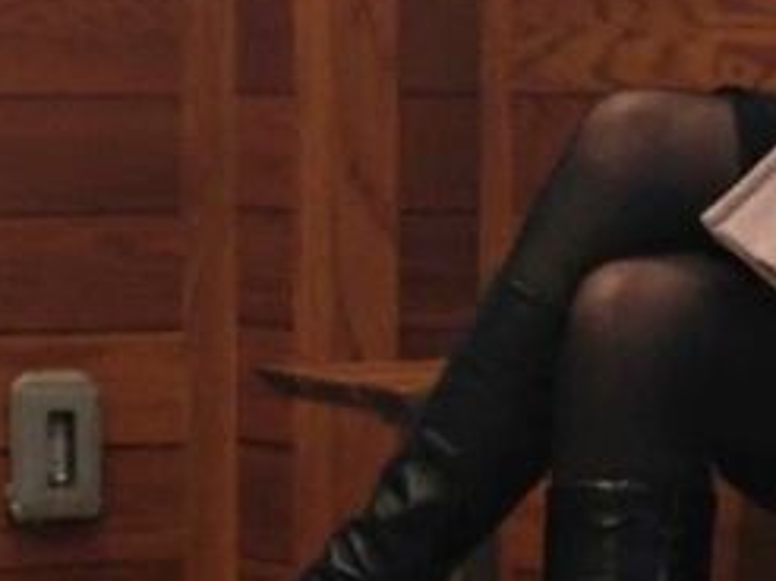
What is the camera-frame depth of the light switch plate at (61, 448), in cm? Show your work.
Edge pixels: (55, 369), (54, 526)
Actual span across the line of sight ≈ 14.1 cm
Span in the image = √((55 - 54)² + (526 - 369)²) = 157 px
Focal length ≈ 7400 px
Depth = focal length · actual span / span in the image = 7400 · 14.1 / 157 = 664.6 cm
